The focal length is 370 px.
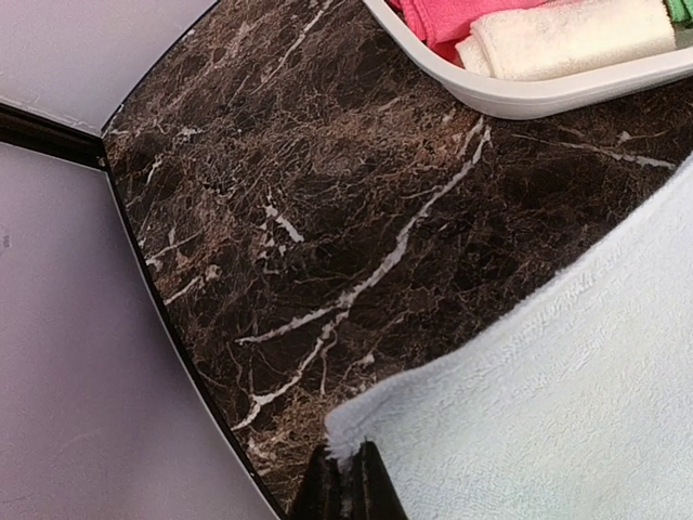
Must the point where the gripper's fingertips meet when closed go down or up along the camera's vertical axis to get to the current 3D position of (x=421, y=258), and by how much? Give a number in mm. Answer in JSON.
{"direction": "up", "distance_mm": 56}

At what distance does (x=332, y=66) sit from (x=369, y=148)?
7.6 cm

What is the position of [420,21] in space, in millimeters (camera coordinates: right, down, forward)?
(46, -133, 174)

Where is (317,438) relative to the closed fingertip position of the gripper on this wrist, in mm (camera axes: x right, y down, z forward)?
(-16, 68, 144)

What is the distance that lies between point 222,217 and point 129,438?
189 millimetres

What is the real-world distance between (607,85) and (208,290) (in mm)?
286

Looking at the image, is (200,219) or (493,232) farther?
(200,219)

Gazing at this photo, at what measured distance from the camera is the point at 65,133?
0.332m

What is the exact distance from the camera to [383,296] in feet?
0.748

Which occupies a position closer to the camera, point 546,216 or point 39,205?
point 546,216

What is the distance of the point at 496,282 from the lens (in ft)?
0.671

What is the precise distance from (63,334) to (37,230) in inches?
4.33

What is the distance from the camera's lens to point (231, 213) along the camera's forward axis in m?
0.273

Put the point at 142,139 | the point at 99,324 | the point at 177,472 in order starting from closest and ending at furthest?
the point at 177,472 < the point at 99,324 < the point at 142,139

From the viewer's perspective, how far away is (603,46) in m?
0.134

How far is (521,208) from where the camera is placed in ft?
0.662

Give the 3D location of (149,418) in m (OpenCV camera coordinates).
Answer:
(-0.154, 0.130, 0.260)

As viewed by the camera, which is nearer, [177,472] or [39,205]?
[177,472]

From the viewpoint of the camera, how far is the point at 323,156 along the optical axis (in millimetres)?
249

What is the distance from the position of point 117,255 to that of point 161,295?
106 millimetres

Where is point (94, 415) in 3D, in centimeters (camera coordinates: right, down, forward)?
(-18.1, 11.5, 22.0)

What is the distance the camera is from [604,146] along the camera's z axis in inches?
7.21

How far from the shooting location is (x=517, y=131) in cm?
20.4

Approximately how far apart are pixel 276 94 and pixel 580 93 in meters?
0.216

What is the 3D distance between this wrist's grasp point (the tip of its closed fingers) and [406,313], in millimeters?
138

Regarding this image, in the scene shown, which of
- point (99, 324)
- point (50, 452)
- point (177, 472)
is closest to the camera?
point (50, 452)

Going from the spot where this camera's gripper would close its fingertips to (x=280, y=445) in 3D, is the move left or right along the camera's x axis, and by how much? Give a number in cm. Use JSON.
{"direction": "left", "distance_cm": 4.4}
